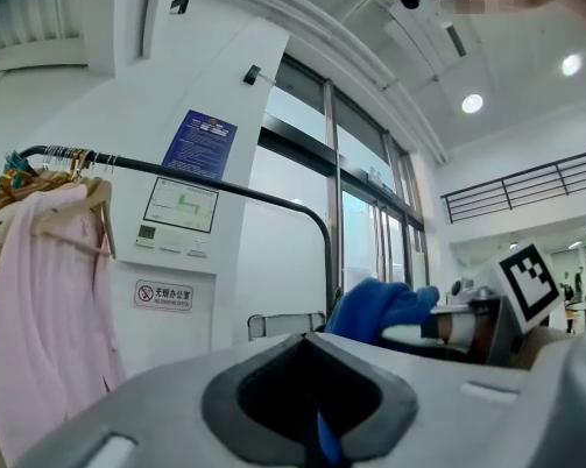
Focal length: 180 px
If I'm looking through this camera, how far away is pixel x=444, y=112?
Approx. 2.99 meters
How far does pixel x=241, y=298 lie from the point of view of this shot?
Approx. 1.06 meters
Pixel x=403, y=254 or pixel x=364, y=130, farther from camera?
Pixel x=364, y=130
Are the camera and pixel x=302, y=245 separated by more than 1.1 meters?
Yes
Give me the depth of pixel x=352, y=111.
Approx. 2.81 meters
From where this photo was taken, how far away is pixel x=467, y=247?
Approx. 3.33 meters
Distance from pixel x=444, y=112 to pixel x=364, y=130?
Approx. 2.61 meters
